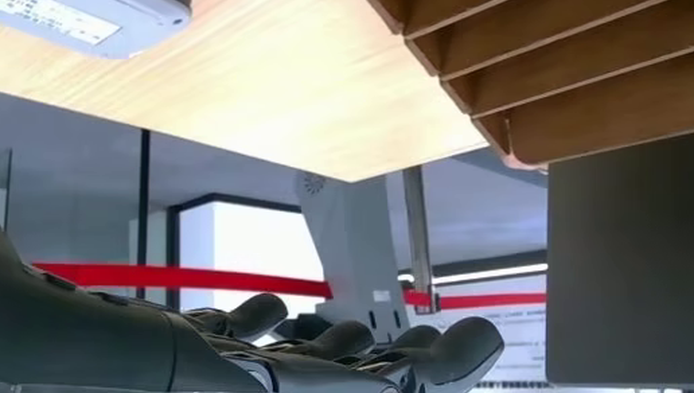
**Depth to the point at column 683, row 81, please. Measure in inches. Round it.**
9 inches

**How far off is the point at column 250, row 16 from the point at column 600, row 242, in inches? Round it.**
10 inches

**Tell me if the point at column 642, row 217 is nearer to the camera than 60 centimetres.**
yes

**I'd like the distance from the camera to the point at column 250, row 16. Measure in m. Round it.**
0.38 metres

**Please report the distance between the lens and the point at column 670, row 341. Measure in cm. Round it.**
24 centimetres

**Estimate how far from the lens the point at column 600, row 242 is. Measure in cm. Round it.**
27 centimetres

